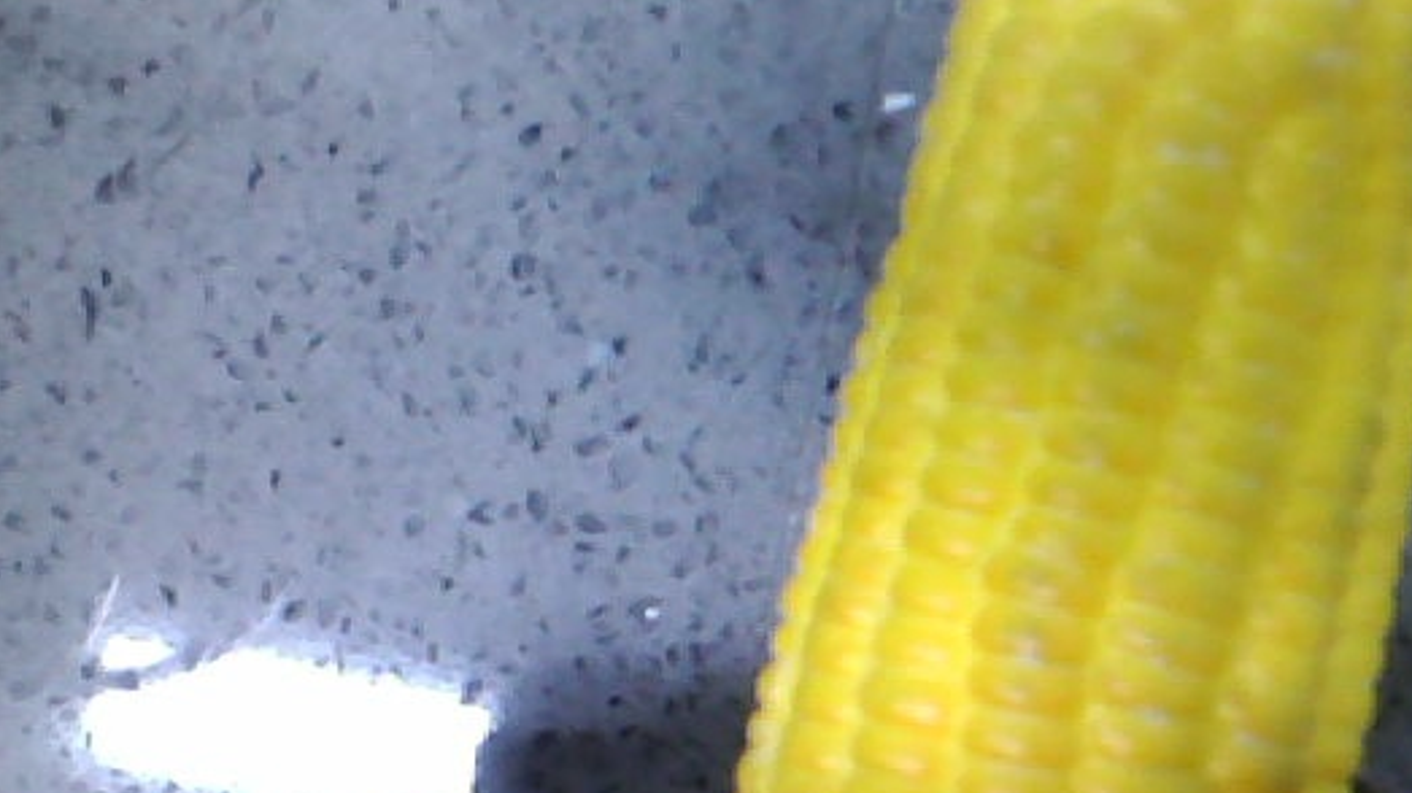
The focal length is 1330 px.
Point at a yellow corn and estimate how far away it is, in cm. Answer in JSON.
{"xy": [1062, 721], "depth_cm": 9.5}
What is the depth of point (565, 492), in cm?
14.1
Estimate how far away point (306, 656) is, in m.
0.14
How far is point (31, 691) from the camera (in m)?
0.14
